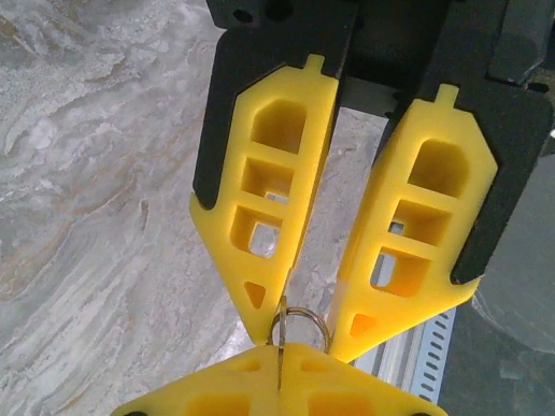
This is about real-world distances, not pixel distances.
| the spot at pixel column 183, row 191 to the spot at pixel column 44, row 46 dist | 151 millimeters |
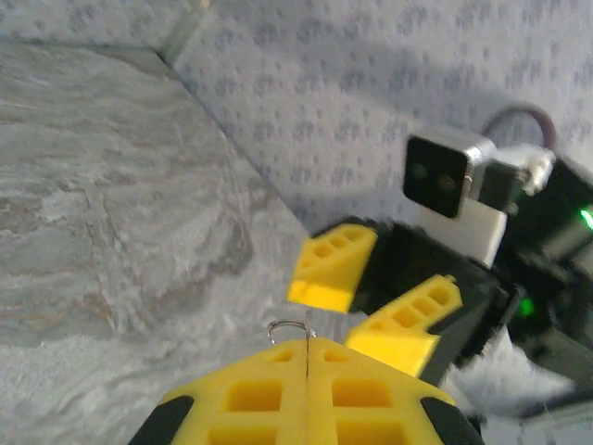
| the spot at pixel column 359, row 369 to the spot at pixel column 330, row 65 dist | 643 millimeters |
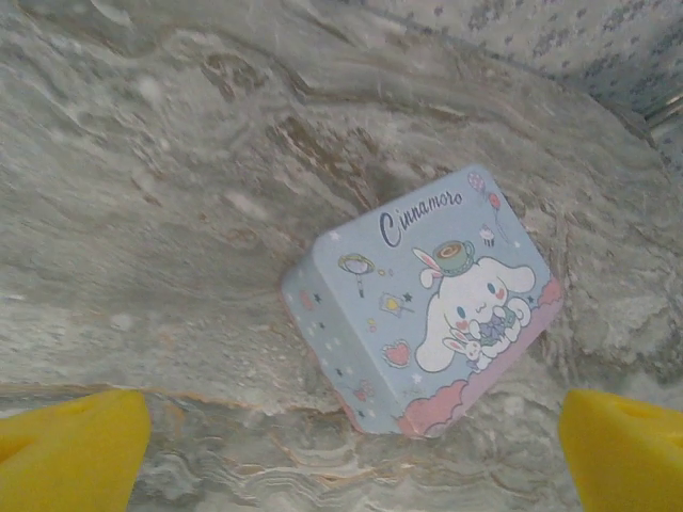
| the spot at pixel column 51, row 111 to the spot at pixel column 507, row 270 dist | 323 millimeters |
